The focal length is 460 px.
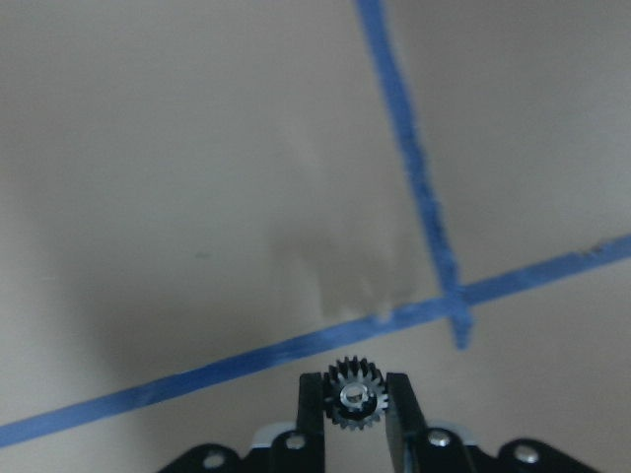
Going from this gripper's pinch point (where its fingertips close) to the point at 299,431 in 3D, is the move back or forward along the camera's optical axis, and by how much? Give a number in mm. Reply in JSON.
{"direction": "back", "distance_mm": 42}

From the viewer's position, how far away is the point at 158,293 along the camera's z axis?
188mm

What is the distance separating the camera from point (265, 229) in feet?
0.604

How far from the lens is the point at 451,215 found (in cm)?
18.7

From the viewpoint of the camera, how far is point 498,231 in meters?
0.189

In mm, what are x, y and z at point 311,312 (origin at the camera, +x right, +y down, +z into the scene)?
(-3, 31, 193)

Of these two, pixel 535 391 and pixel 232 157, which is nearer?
pixel 232 157

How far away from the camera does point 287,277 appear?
189 mm

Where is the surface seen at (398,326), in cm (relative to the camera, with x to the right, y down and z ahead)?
(3.5, 3.8, 19.6)

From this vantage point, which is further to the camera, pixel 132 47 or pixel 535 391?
pixel 535 391

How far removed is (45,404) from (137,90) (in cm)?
13.9

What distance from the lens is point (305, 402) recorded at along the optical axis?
136 millimetres

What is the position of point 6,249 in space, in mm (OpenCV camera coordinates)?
(-124, 5, 181)

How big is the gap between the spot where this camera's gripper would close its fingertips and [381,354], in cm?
4.1

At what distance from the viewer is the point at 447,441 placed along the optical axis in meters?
0.111

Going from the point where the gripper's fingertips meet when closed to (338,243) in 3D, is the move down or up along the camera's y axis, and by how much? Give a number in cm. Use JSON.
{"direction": "up", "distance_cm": 5.5}

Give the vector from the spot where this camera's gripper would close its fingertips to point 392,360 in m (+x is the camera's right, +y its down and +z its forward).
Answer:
(0.020, -0.004, 0.039)

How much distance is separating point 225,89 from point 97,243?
0.080m

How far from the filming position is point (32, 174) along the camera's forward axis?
0.176 metres

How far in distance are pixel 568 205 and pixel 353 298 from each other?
9.6 centimetres

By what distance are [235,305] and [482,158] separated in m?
0.117

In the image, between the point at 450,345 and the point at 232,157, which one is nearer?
the point at 232,157

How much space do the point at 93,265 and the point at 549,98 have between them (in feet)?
0.633

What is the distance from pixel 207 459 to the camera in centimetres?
10.3

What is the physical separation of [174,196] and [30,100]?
62 millimetres
